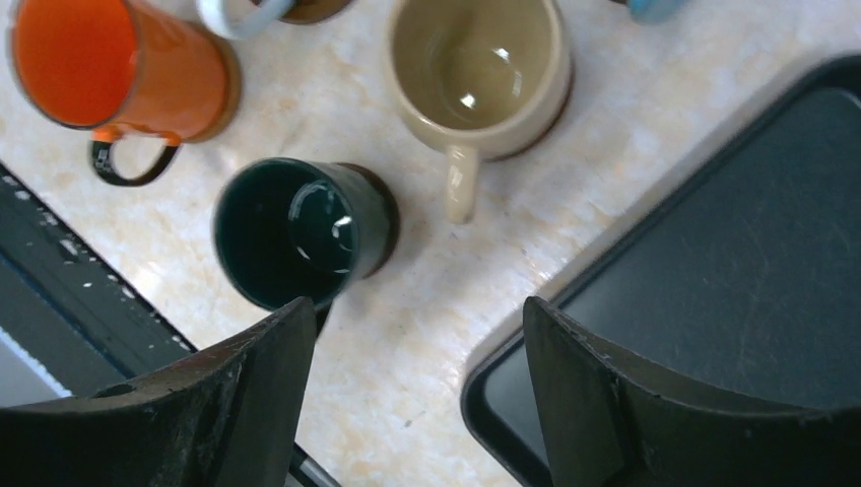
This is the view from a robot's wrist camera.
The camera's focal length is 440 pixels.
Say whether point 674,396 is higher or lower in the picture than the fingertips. lower
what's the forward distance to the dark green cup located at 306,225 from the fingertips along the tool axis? approximately 143 mm
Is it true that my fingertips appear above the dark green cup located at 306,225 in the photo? no
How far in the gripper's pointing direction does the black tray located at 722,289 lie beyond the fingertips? approximately 88 mm
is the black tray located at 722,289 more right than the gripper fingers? yes
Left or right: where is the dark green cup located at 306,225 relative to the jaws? left
